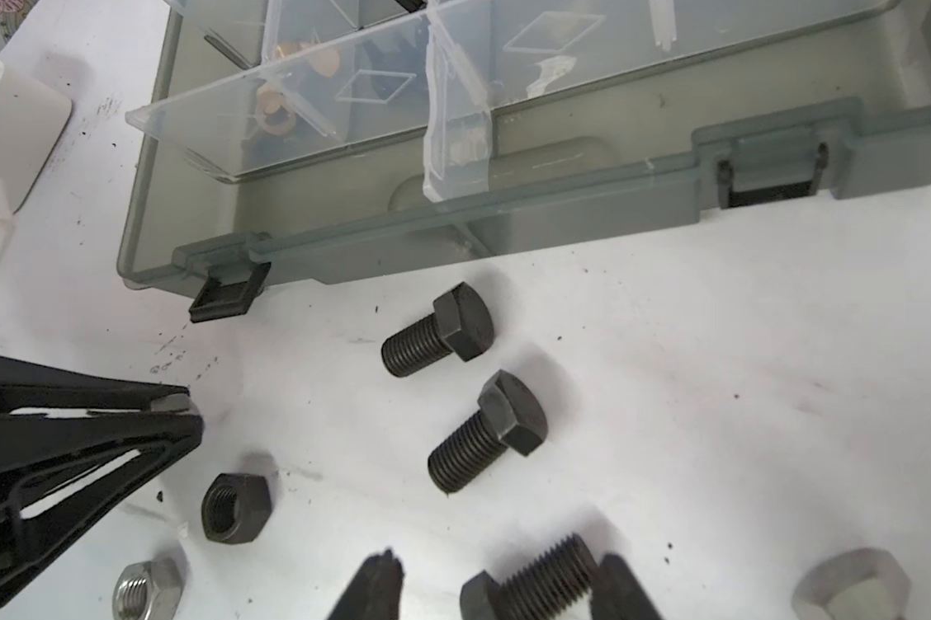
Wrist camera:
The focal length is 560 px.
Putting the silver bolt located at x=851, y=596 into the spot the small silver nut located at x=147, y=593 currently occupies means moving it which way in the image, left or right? Left
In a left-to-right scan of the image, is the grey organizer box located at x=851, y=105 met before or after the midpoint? After
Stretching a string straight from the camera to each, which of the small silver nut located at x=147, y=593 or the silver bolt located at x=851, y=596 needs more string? The small silver nut
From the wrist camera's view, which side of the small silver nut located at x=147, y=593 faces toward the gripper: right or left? Right
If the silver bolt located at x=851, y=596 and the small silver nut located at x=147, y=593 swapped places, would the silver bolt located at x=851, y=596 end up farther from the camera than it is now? Yes
